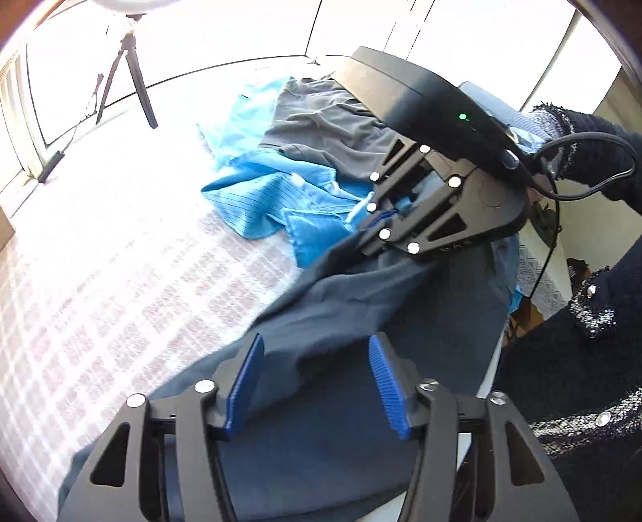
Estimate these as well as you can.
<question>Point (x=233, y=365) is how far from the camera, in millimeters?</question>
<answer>91 mm</answer>
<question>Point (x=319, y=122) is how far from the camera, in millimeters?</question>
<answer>267 mm</answer>
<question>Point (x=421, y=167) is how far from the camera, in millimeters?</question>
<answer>163 mm</answer>
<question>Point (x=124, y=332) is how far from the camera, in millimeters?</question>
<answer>149 mm</answer>
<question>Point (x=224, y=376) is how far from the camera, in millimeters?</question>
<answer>83 mm</answer>
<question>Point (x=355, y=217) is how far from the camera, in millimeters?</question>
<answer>210 mm</answer>
